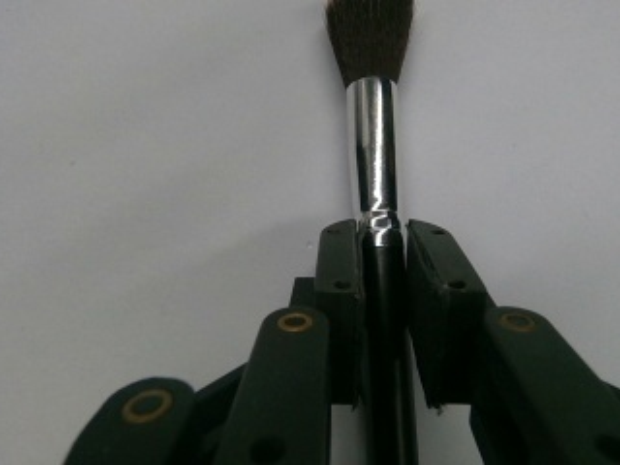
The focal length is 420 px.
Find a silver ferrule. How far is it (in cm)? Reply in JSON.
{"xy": [371, 92], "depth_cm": 10.0}
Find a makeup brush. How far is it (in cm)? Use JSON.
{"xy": [369, 24], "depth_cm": 10.3}
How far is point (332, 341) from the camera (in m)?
0.073
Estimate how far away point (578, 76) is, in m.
0.125
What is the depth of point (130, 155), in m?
0.119
